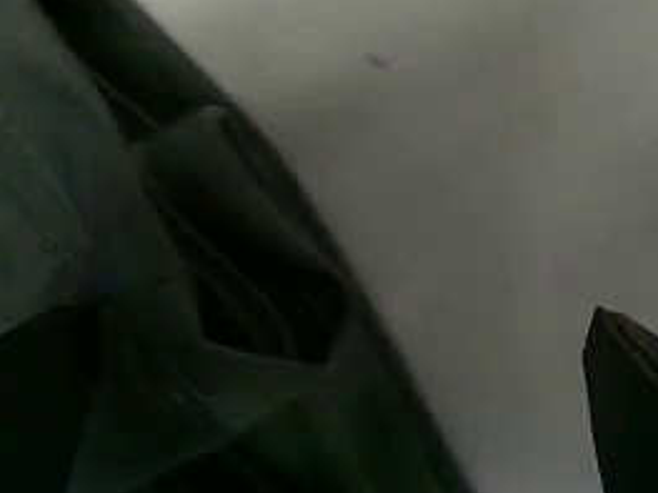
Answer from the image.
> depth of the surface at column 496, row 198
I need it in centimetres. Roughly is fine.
Around 16cm.
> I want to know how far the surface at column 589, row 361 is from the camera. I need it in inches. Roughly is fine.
I'd estimate 6in.
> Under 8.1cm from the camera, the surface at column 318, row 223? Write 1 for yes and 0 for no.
0
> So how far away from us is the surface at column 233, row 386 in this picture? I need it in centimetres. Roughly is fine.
Around 15cm.
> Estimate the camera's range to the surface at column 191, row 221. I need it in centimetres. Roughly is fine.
Depth: 15cm.
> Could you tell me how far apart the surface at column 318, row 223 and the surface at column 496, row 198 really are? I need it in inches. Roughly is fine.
approx 1in
